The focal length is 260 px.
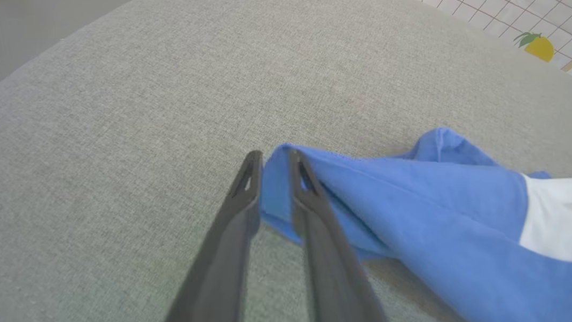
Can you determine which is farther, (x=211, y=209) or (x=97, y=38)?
(x=97, y=38)

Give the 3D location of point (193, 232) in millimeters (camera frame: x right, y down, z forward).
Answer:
(-51, 39, 143)

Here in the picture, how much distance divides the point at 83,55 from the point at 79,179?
110 millimetres

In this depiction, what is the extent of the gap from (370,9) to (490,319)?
0.950 ft

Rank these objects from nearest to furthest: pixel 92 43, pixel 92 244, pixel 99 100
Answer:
pixel 92 244
pixel 99 100
pixel 92 43

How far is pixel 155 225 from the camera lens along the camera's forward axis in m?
0.141

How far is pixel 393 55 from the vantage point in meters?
0.244

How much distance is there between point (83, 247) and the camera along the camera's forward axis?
0.133 meters

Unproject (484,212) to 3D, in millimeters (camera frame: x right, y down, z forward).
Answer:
(115, 29, 159)

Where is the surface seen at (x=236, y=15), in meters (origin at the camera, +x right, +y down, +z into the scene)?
(-0.047, -0.139, 0.234)

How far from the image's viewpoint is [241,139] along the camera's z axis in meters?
0.170

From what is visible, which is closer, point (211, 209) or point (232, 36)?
point (211, 209)

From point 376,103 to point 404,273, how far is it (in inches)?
4.74

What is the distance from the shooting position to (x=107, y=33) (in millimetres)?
199

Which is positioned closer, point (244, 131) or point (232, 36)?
point (244, 131)

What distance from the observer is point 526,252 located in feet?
0.482

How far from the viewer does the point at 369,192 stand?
0.129m

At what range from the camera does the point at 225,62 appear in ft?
0.652

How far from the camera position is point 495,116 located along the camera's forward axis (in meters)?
0.231

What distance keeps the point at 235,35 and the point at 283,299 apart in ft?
0.661

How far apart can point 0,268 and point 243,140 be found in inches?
5.92

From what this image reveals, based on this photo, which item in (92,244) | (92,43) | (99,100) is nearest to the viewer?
(92,244)

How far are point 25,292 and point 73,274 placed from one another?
0.026m
